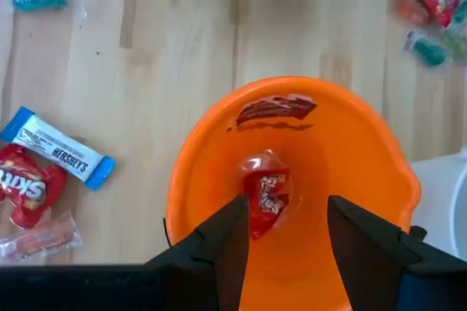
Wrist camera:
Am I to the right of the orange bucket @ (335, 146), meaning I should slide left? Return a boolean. false
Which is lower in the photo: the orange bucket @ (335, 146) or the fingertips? In the photo, the fingertips appear lower than the orange bucket @ (335, 146).
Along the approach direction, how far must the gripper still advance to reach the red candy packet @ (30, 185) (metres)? Still 0.120 metres.
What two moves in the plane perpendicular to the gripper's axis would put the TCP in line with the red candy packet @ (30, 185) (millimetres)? Move 213 millimetres left and 49 millimetres down.
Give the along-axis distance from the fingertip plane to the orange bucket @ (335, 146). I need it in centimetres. Approx. 14.1 centimetres.
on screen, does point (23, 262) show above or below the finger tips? Point (23, 262) appears below the finger tips in the 2D image.
